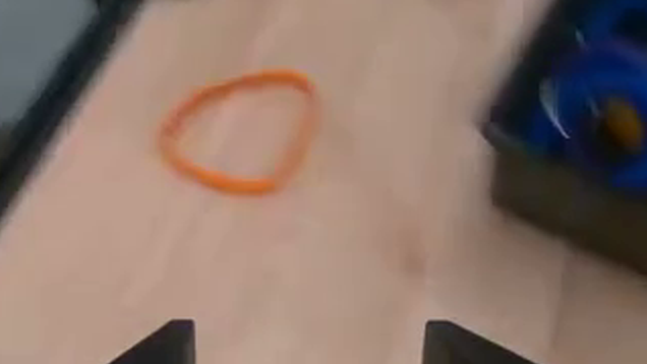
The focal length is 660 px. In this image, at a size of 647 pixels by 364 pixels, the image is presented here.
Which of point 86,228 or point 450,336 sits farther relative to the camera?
point 86,228

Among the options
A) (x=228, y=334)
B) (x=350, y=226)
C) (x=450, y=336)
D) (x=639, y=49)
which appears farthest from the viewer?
(x=639, y=49)

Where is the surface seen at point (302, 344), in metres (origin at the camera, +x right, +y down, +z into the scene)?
(-0.007, 0.054, 0.215)

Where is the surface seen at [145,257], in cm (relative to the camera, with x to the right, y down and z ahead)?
(-6.4, 2.7, 23.0)

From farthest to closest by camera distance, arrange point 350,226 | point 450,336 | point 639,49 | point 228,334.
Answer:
point 639,49 > point 350,226 > point 228,334 > point 450,336

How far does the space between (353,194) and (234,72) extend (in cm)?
7.6

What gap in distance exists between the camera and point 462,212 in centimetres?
24.4

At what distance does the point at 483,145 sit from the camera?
259 millimetres

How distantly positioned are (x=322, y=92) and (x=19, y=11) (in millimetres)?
1043

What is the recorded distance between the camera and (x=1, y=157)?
25.1cm

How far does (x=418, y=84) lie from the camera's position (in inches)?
10.84

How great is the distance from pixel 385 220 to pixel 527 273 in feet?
0.168

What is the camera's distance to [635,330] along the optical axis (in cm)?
22.1

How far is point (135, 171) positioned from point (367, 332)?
0.107 meters

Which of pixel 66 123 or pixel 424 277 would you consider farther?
pixel 66 123

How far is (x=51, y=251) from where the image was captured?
0.230 m

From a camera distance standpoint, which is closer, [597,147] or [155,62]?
[597,147]

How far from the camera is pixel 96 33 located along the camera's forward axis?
28.7cm

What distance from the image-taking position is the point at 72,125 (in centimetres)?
26.1

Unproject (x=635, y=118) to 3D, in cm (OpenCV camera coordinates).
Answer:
(10.6, -2.1, 23.9)

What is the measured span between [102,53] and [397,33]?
12.6 centimetres

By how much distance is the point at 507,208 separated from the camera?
9.43 inches

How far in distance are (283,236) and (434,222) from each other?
5.4cm
